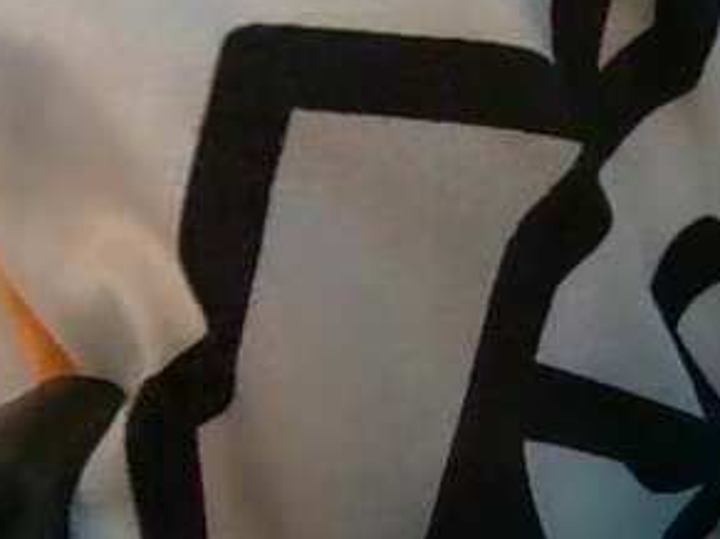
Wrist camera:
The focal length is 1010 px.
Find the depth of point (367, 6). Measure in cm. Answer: 7.5
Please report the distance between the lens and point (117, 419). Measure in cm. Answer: 8.2
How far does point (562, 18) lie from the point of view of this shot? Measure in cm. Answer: 7.9
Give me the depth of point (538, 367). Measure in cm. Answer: 7.9
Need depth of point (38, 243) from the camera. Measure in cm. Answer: 8.7
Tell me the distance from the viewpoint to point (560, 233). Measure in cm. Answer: 7.9
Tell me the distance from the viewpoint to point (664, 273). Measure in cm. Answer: 8.7
